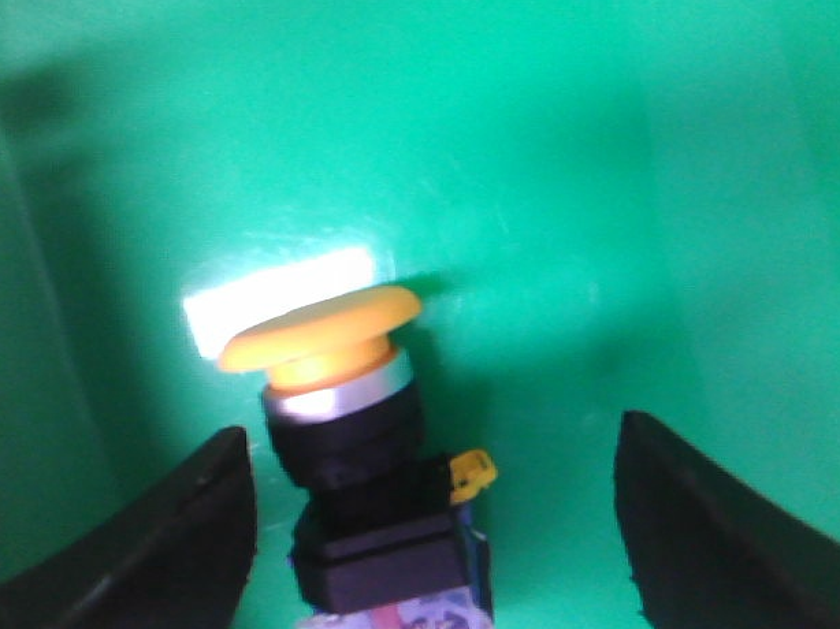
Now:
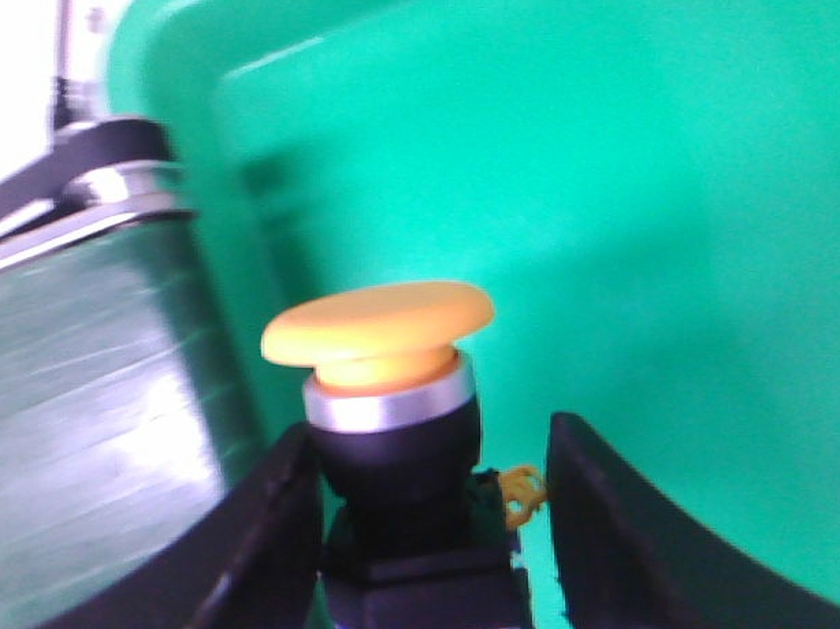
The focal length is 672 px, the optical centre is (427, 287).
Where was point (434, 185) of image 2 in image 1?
[296, 127]
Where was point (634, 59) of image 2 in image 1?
out of view
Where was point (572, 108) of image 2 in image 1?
[507, 18]
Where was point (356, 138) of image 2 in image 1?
[176, 48]
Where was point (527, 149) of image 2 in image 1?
[438, 79]
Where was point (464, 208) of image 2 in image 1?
[341, 165]
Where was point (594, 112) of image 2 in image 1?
[540, 26]
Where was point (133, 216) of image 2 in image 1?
out of view
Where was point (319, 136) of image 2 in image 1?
[117, 40]
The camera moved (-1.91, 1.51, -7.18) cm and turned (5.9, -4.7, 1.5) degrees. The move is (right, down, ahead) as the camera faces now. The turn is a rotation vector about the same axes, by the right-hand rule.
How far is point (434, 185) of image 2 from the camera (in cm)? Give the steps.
In image 1: (296, 127)
Lens distortion: small
With the camera's turn undone = (296, 127) rotated by (-5.9, 4.7, -1.5) degrees = (351, 203)
Parallax in x = 351 − 434 = -83 px
Pixels from centre = 351 − 427 = -76 px
Depth = (focal length × move right − pixels from centre × move ahead) / parallax = (672 × (-1.91) − (-76) × (-7.18)) / (-83) = (-1283.52 − 545.68) / (-83) = -1829.2 / (-83) = 22.0 cm
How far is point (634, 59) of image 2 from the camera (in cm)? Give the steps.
In image 1: out of view, so can't triangulate
Depth by eye ≈ 21.9 cm
